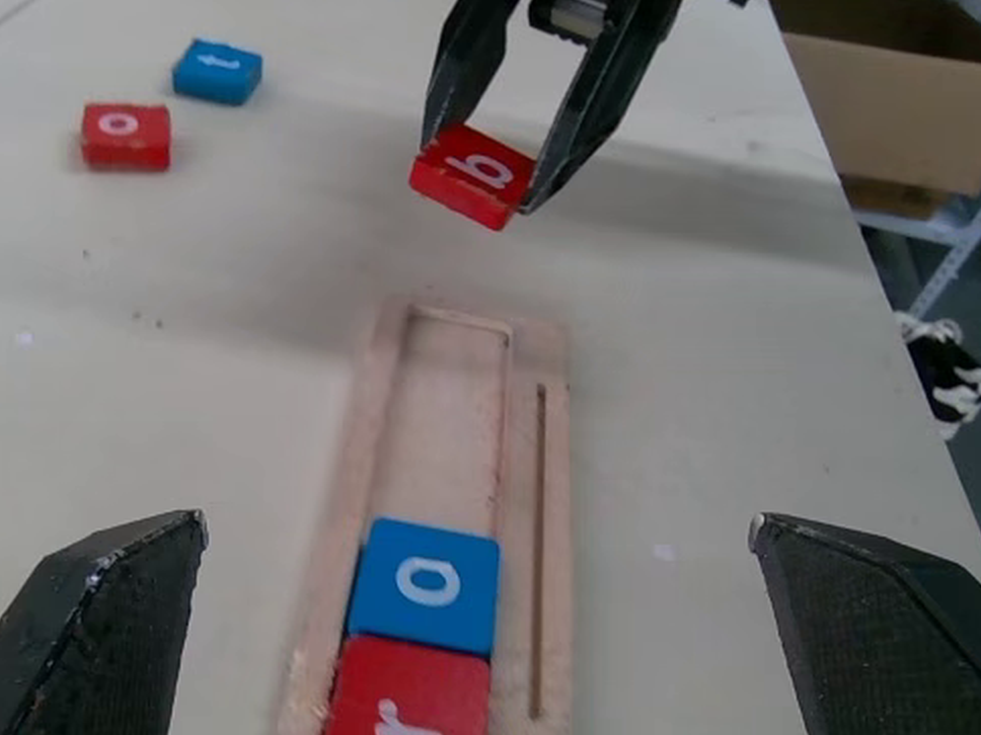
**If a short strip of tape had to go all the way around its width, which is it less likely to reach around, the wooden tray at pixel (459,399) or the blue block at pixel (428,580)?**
The wooden tray

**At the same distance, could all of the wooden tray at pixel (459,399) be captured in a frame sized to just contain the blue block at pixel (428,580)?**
No

